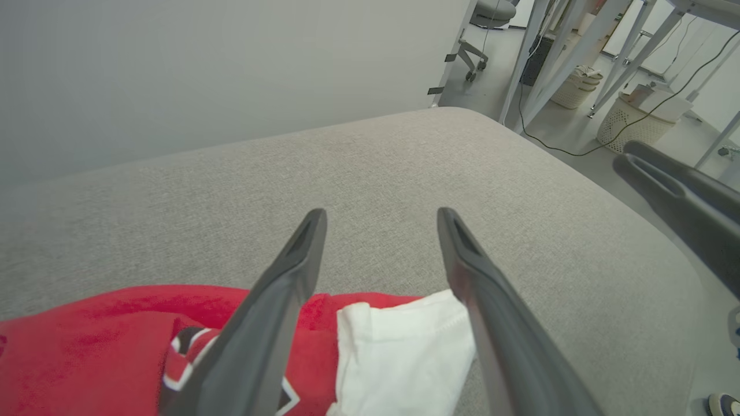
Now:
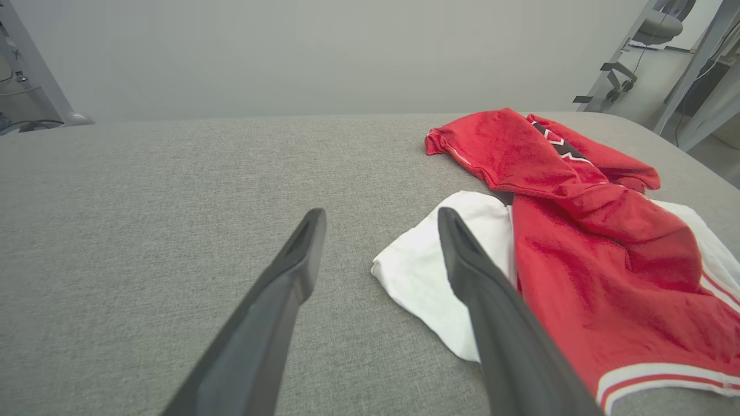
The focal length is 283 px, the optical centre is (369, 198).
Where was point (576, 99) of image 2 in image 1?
[430, 91]
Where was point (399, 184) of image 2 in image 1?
[192, 265]
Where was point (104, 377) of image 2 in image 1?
out of view
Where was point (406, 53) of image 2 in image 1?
[236, 67]
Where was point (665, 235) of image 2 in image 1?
hidden
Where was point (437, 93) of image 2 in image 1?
[289, 105]
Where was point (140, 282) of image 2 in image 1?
out of view
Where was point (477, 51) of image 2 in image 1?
[318, 56]
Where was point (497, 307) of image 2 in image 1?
on the gripper
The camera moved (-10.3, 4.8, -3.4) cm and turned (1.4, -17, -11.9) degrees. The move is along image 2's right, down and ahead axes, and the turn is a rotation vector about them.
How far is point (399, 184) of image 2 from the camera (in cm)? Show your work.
In image 1: (192, 265)
Lens distortion: small
Without the rotation = (192, 265) rotated by (-1.4, 17, 11.9) degrees = (283, 238)
Shift in x = 283 - 399 = -116 px
Pixels from centre = 283 - 369 = -86 px
Depth = (focal length × move right - pixels from centre × move ahead) / shift = (283 × (-10.3) - (-86) × (-3.4)) / (-116) = (-2914.9 - 292.4) / (-116) = -3207.3 / (-116) = 27.6 cm
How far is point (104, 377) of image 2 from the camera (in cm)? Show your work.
In image 1: out of view, so can't triangulate
Depth ≈ 14.0 cm
